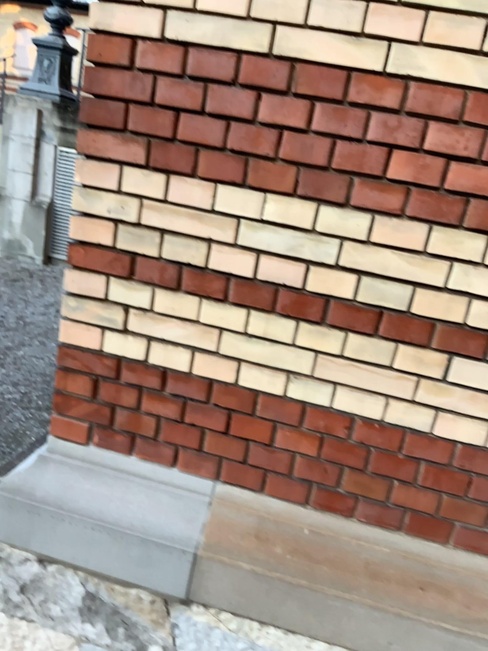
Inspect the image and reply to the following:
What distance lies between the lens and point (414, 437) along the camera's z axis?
1348mm

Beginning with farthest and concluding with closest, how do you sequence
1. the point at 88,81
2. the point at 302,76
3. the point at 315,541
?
the point at 315,541 > the point at 88,81 > the point at 302,76

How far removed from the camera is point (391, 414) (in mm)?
1347

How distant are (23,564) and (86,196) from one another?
3.53ft

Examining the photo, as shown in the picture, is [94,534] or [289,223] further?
[94,534]

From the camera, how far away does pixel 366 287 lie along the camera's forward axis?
1284 millimetres

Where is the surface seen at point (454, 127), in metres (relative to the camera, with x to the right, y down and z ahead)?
(0.45, -0.41, 1.17)

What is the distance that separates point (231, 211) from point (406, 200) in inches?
15.9

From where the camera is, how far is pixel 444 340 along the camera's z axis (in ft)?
4.19

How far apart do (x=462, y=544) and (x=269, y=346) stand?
0.71m

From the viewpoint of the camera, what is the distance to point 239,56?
1.22m

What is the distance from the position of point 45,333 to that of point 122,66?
389 cm

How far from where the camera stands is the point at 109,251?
4.59ft

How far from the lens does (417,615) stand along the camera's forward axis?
1355mm

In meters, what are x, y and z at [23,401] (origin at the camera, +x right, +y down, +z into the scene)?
(-1.47, 0.56, 3.63)

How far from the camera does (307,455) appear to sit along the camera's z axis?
4.65 ft

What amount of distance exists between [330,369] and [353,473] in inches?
11.3

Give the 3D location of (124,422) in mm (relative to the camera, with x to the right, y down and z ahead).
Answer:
(-329, 288, 1510)

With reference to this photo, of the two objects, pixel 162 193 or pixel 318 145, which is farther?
pixel 162 193

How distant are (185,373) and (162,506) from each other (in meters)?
0.37

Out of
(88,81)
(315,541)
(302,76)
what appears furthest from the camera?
(315,541)

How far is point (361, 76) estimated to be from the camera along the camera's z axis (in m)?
1.18

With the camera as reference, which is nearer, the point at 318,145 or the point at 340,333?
the point at 318,145
